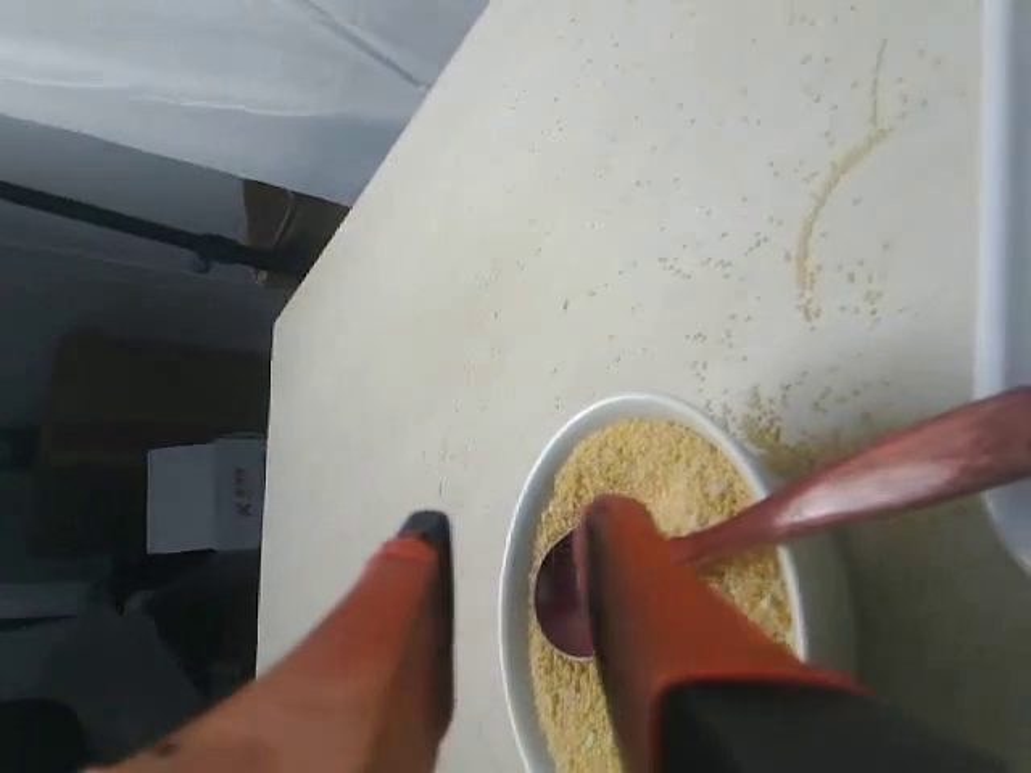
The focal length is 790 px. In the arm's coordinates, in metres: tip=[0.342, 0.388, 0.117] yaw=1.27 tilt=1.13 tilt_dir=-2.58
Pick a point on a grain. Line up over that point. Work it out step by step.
Grain: at (650, 459)
Where the gripper would land: (988, 585)
Offset right in the picture ≈ -0.069 m
Offset up in the picture ≈ 0.033 m
Picture right, in the arm's axes = (cos(yaw), sin(yaw)) = (cos(1.27), sin(1.27)) = (0.296, 0.955)
Picture up, in the arm's axes = (-sin(yaw), cos(yaw)) = (-0.955, 0.296)
Move = offset right × picture right + offset up × picture up = -0.069 × (0.296, 0.955) + 0.033 × (-0.955, 0.296) = (-0.052, -0.056) m
Target = tip + move = (0.342, 0.388) + (-0.052, -0.056) = (0.290, 0.332) m
Distance to move = √((-0.052)² + (-0.056)²) = 0.076 m
Lined up already (within 0.02 m)? 0.076 ≥ 0.02, so no
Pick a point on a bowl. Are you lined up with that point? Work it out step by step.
Bowl: at (817, 588)
Where the gripper would land: (988, 585)
Offset right in the picture ≈ -0.018 m
Offset up in the picture ≈ -0.002 m
Picture right, in the arm's axes = (cos(yaw), sin(yaw)) = (cos(1.27), sin(1.27)) = (0.296, 0.955)
Picture up, in the arm's axes = (-sin(yaw), cos(yaw)) = (-0.955, 0.296)
Move = offset right × picture right + offset up × picture up = -0.018 × (0.296, 0.955) + (-0.002) × (-0.955, 0.296) = (-0.003, -0.018) m
Target = tip + move = (0.342, 0.388) + (-0.003, -0.018) = (0.339, 0.370) m
Distance to move = √((-0.003)² + (-0.018)²) = 0.018 m
Lined up (within 0.02 m)? 0.018 < 0.02, so yes
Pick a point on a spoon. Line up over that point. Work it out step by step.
Spoon: at (968, 450)
Where the gripper would land: (988, 585)
Offset right in the picture ≈ 0.032 m, ignoring height (the point only appears left of the landing spot because of the viewpoint)
Offset up in the picture ≈ 0.021 m
Picture right, in the arm's axes = (cos(yaw), sin(yaw)) = (cos(1.27), sin(1.27)) = (0.296, 0.955)
Picture up, in the arm's axes = (-sin(yaw), cos(yaw)) = (-0.955, 0.296)
Move = offset right × picture right + offset up × picture up = 0.032 × (0.296, 0.955) + 0.021 × (-0.955, 0.296) = (-0.011, 0.037) m
Target = tip + move = (0.342, 0.388) + (-0.011, 0.037) = (0.331, 0.425) m
Distance to move = √((-0.011)² + 0.037²) = 0.039 m
Lined up already (within 0.02 m)? 0.039 ≥ 0.02, so no
